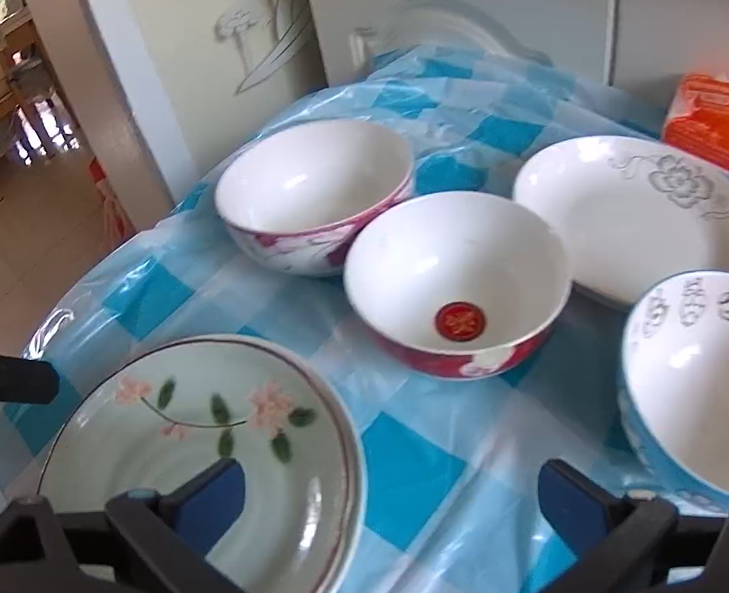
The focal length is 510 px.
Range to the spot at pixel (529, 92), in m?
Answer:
0.439
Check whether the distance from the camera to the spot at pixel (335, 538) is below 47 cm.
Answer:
yes
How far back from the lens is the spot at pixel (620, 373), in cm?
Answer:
19.0
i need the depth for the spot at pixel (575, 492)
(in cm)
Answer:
10.0
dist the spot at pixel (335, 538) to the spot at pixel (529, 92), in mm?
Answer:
416
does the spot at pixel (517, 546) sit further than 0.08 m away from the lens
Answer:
yes
